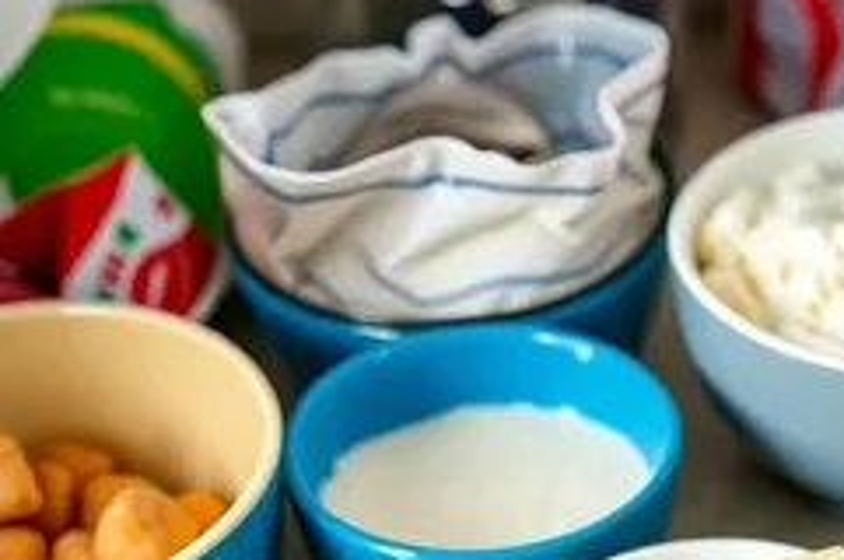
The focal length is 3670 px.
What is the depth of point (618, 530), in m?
1.109
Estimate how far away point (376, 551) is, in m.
1.100
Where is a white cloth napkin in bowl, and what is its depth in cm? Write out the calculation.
Pixel: (453, 166)
Edge pixels: (229, 211), (656, 124)
Size in pixels = √((656 − 229)² + (211 − 124)²) = 436 px
Physical size ≈ 13.9 cm
Depth = focal length × physical size ÷ size in pixels = 3670 × 13.9 ÷ 436 = 117.0 cm
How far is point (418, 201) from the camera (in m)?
1.149
